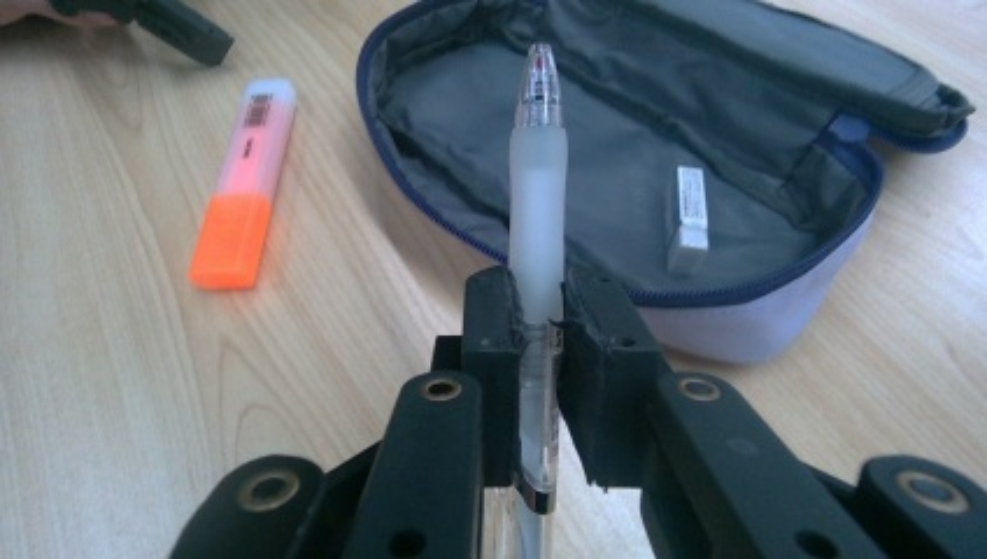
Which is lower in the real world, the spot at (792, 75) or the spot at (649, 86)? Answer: The spot at (649, 86)
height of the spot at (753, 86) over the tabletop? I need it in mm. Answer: 34 mm
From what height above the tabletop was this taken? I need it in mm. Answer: 179 mm
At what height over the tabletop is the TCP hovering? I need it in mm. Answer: 80 mm
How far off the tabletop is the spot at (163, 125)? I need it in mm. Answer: 0 mm
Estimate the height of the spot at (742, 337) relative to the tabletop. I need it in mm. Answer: 25 mm
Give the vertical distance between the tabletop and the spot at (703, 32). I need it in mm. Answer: 42 mm
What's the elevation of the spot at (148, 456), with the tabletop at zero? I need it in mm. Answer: 0 mm
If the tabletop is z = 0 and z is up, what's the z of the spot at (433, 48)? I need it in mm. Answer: 15 mm
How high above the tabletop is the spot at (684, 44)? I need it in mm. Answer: 35 mm
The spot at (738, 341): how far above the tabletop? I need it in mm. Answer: 23 mm
